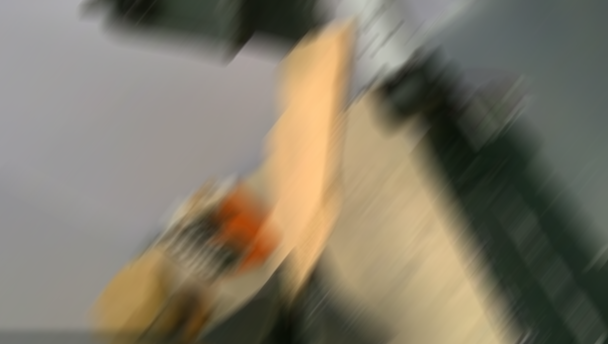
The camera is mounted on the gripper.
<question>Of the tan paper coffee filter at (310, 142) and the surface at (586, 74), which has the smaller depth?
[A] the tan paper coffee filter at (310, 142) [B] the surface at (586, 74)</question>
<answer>A</answer>
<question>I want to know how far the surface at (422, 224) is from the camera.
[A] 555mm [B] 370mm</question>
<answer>A</answer>
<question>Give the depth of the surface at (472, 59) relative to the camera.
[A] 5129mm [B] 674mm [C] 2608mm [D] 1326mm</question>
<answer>B</answer>
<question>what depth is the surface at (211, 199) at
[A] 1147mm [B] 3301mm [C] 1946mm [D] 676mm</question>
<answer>D</answer>
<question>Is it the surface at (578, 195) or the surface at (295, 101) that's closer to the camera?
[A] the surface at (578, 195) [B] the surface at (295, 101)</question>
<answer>B</answer>
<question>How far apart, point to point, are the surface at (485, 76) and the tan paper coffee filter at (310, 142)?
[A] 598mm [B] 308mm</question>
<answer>A</answer>
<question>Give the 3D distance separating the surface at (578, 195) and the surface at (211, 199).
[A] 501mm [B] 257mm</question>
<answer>A</answer>
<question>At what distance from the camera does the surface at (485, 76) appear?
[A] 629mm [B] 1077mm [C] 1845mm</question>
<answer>A</answer>
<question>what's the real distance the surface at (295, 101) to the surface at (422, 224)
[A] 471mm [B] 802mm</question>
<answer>A</answer>
